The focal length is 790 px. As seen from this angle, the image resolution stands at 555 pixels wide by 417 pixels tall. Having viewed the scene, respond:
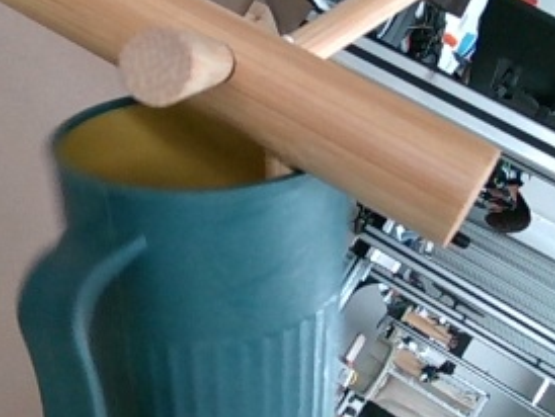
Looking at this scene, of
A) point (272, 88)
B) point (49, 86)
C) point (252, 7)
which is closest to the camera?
point (272, 88)

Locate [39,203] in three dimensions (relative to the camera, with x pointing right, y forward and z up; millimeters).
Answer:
(-180, 584, 4)

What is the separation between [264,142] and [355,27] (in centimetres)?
3.7

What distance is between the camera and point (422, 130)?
0.525 feet

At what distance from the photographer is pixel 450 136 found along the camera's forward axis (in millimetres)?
160

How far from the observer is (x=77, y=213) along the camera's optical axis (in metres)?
0.172

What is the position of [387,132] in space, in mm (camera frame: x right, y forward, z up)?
(22, 160, 15)

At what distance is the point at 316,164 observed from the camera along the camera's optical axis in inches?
6.65

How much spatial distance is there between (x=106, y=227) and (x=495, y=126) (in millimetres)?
683

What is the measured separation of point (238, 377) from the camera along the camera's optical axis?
18.5 cm

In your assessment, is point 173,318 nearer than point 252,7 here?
Yes

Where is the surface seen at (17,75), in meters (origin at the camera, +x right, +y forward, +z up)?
(-0.163, 0.482, 0.083)

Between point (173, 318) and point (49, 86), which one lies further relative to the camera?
point (49, 86)

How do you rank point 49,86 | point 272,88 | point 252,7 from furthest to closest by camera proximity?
point 252,7 → point 49,86 → point 272,88

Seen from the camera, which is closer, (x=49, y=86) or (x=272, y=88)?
(x=272, y=88)

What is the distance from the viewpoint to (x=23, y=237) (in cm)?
58.8

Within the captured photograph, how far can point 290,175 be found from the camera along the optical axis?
0.174 m

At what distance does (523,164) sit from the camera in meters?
0.798

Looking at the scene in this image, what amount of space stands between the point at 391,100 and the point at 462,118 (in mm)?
672

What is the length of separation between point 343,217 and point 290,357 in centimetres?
3.6

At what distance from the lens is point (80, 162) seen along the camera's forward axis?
18.1 cm

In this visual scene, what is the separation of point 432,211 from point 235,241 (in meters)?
0.042

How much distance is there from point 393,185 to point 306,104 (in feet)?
0.081
